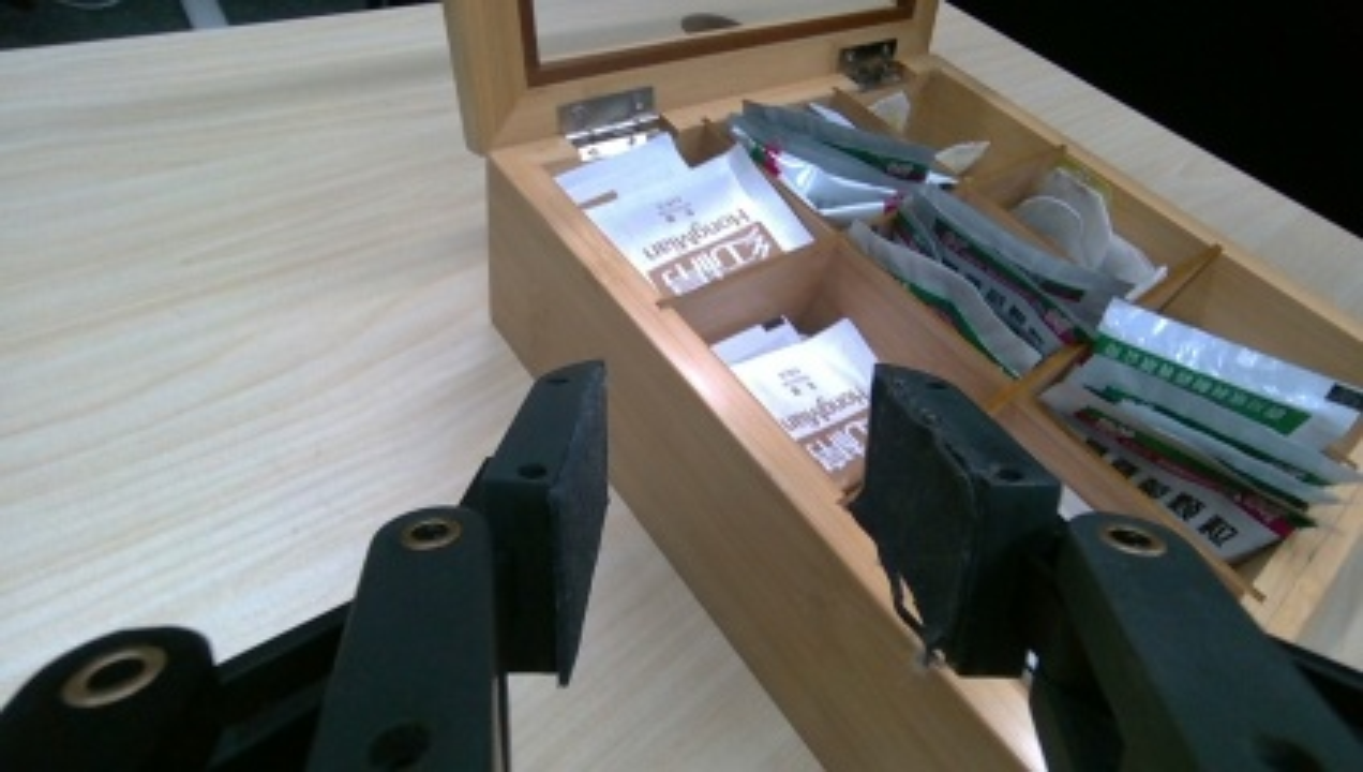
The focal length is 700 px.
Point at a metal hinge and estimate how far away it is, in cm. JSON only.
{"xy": [609, 123], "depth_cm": 23.6}
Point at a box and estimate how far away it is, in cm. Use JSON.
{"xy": [731, 496], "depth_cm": 17.3}
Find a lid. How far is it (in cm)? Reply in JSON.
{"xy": [779, 40], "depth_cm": 26.8}
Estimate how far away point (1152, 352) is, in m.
0.19
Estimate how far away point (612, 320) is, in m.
0.19
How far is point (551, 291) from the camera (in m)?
0.21
